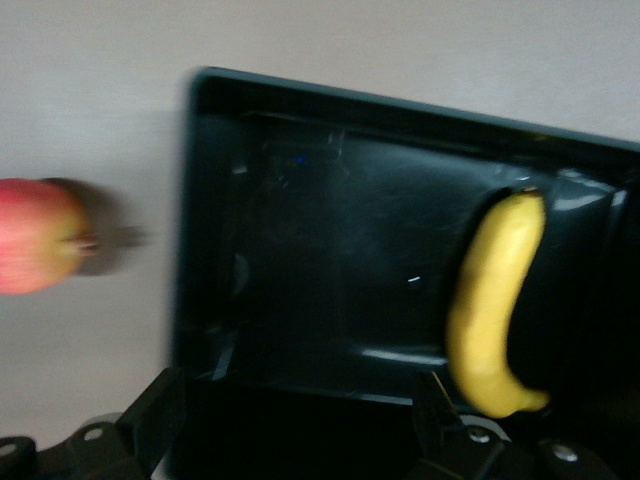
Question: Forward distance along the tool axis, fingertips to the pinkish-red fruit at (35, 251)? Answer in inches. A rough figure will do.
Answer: 3 inches

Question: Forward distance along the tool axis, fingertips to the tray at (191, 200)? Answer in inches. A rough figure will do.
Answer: 2 inches

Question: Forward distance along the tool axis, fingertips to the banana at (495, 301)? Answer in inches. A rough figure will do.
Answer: 4 inches

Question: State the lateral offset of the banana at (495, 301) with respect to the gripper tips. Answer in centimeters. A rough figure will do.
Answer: right 13 centimeters

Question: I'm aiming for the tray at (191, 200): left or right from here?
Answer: left

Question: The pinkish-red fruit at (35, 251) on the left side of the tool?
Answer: yep

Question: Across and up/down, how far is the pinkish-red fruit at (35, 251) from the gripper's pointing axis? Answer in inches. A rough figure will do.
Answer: left 7 inches / up 2 inches

